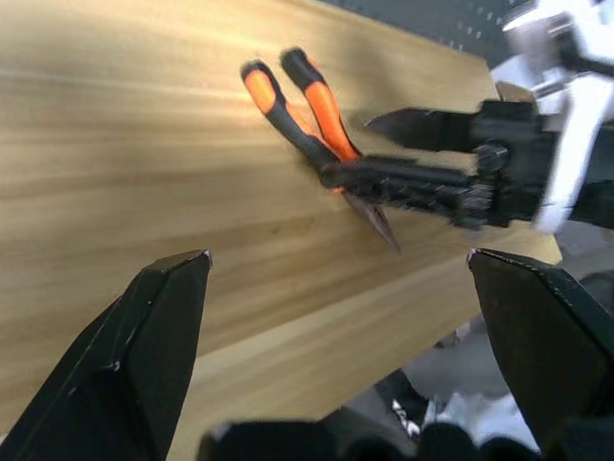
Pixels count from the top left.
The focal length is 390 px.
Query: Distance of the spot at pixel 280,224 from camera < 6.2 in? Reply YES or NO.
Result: NO
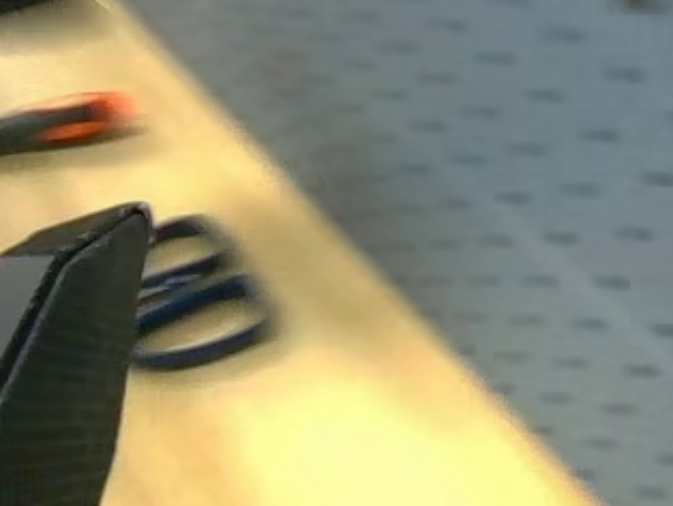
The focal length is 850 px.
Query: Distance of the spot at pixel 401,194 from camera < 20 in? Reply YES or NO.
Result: YES
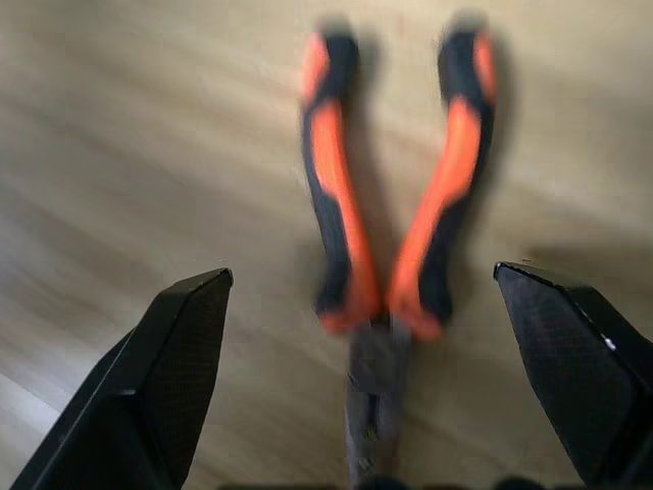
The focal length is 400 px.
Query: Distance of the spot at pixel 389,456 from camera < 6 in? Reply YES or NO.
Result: YES
